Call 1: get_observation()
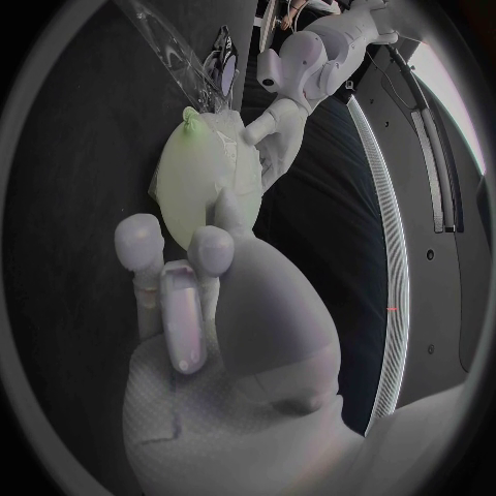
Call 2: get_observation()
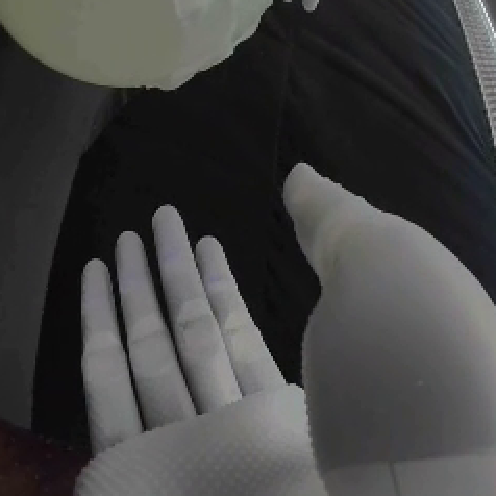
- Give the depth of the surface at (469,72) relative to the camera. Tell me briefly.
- Maybe 1242 millimetres.
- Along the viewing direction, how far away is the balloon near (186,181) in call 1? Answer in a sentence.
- It's 126 millimetres away.
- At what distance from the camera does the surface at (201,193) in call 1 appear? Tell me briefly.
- Depth: 130 millimetres.
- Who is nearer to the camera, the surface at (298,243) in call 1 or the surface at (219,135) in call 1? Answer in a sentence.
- The nearer one is the surface at (219,135) in call 1.
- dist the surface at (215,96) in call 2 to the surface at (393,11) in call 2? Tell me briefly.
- ~1075 millimetres
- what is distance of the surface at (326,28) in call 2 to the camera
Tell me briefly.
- Depth: 905 millimetres.
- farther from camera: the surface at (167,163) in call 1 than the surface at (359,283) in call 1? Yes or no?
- No.
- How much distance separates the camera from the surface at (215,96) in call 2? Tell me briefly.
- Roughly 720 millimetres from the viewpoint.
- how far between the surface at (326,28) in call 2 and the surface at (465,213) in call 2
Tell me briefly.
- Estimated: 832 millimetres.
